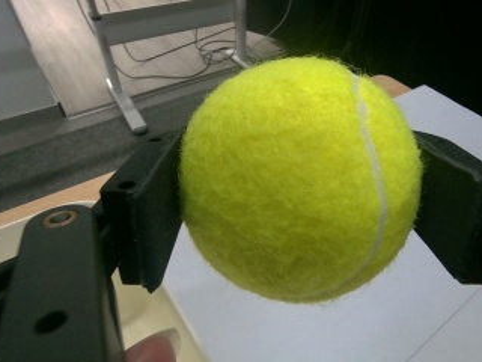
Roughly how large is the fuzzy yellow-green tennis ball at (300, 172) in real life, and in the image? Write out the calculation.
Actual size ≈ 6.8 cm
Opposite edges: (300, 58), (300, 302)
Size in the image = 302 - 58 = 244 px
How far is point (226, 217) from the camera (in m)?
0.085
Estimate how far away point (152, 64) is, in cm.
202.7
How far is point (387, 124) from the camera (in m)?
0.082
